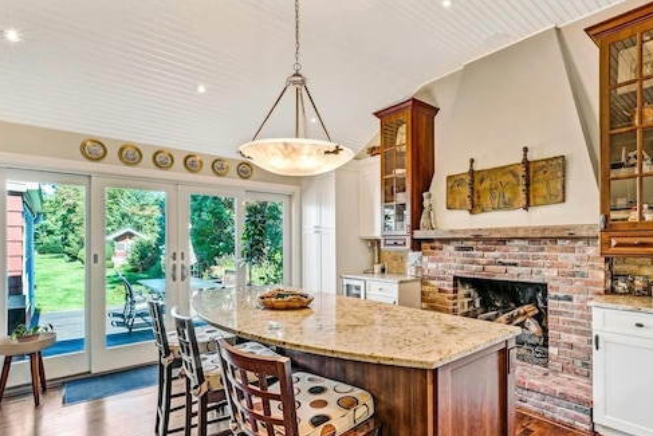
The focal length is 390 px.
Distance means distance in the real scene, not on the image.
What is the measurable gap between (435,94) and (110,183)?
3.61 meters

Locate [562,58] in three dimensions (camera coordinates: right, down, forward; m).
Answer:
(1.92, -1.29, 3.08)

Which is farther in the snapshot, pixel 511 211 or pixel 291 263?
pixel 291 263

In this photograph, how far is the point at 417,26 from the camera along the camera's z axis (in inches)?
129

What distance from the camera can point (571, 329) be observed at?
2839 mm

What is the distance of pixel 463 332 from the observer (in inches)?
66.0

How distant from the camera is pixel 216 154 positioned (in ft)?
16.0

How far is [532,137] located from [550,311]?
4.81ft

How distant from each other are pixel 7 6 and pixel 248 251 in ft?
10.3

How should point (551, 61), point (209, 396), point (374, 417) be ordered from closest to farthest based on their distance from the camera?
point (374, 417) → point (209, 396) → point (551, 61)

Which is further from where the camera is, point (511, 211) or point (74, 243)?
point (74, 243)

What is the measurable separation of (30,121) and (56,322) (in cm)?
191

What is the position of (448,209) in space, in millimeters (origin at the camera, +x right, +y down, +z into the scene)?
(1253, -77, 3860)

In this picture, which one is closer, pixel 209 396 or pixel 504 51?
pixel 209 396

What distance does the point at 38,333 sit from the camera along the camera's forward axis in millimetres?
3603

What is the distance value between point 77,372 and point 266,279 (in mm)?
2229

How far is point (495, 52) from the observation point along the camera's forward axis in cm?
358

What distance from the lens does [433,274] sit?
4026 millimetres

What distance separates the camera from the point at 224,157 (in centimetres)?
493

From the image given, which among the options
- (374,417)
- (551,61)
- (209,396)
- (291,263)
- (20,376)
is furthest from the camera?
(291,263)

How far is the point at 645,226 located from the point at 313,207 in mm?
3697

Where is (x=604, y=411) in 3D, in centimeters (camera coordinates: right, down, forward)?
(187, 130, 238)

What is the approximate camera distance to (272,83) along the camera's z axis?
3.94 meters
